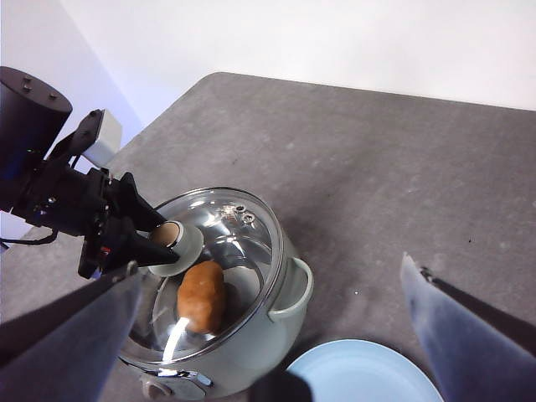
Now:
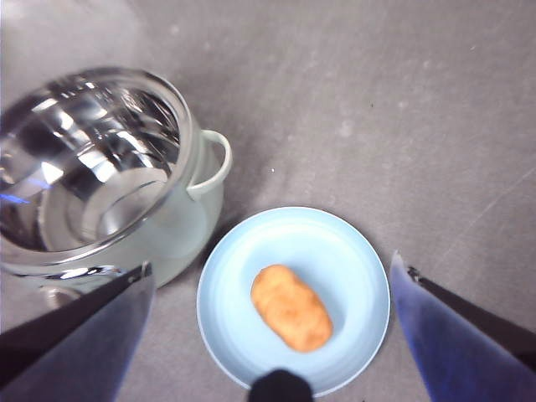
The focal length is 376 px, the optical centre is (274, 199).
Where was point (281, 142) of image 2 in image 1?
[369, 266]
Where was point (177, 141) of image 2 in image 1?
[271, 258]
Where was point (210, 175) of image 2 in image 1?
[291, 302]
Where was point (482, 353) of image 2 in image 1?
on the gripper
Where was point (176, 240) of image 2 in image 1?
[254, 356]
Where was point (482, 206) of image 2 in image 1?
out of view
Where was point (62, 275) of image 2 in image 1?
[158, 373]
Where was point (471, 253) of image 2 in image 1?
out of view
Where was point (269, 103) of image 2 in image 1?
[363, 224]
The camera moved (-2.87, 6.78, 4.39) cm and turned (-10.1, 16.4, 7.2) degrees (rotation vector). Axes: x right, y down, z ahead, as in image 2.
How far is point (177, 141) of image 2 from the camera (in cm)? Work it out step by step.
In image 1: (271, 258)
Lens distortion: small
With the camera's turn undone = (271, 258) rotated by (10.1, -16.4, -7.2) degrees = (164, 199)
Shift in y = 199 - 141 = 58 px
Pixels from centre = 199 - 199 = 0 px
Depth = (focal length × move down - pixels from centre × move ahead) / shift = (376 × 6.78 - 0 × 4.39) / 58 = (2549.28 - 0) / 58 = 2549.28 / 58 = 44.0 cm
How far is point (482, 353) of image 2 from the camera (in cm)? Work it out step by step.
In image 1: it moves with the camera, so can't triangulate
Depth by eye ≈ 8.0 cm
